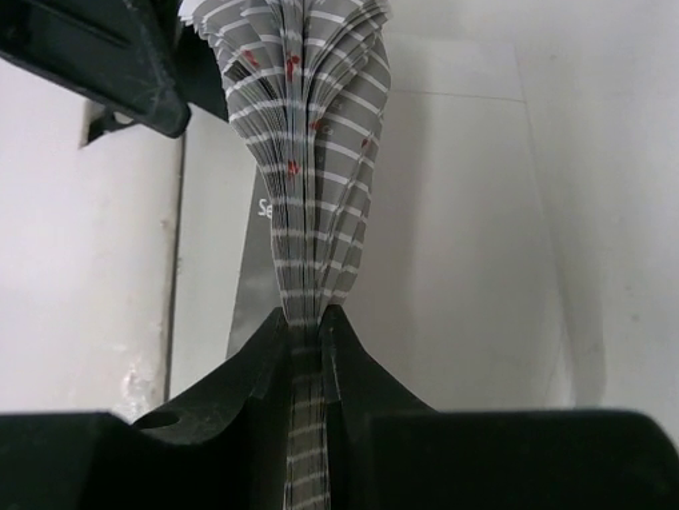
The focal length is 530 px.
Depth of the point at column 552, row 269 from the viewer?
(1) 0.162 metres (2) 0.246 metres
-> (2) 0.246 metres
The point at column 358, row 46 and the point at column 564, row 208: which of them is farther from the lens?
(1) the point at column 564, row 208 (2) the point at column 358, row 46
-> (1) the point at column 564, row 208
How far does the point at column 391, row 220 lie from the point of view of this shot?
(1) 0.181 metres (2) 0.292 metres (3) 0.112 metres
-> (2) 0.292 metres
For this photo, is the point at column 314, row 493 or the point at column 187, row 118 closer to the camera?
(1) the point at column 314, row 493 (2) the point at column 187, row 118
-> (1) the point at column 314, row 493
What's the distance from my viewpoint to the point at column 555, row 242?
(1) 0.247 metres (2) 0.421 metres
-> (1) 0.247 metres
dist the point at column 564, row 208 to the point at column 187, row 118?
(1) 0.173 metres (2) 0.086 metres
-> (1) 0.173 metres
